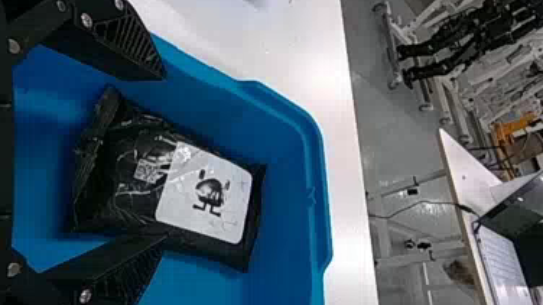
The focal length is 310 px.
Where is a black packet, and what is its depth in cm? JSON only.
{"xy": [158, 185], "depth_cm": 19.7}
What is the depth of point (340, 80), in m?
0.500
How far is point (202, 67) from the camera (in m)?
0.209
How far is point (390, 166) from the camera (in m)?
2.352
